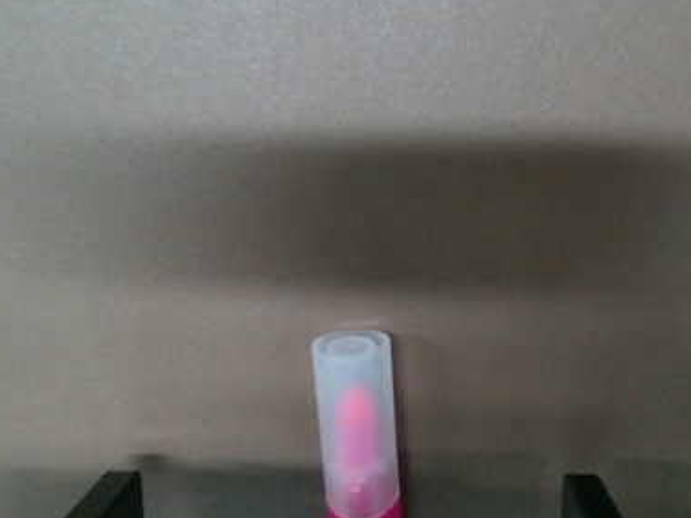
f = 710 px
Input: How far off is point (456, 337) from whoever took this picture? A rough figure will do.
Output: 141 mm.
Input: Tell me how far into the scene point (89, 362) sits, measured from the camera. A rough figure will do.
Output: 148 mm.
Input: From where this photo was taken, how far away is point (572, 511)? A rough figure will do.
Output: 137 mm.
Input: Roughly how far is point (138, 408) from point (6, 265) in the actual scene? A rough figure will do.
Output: 38 mm.
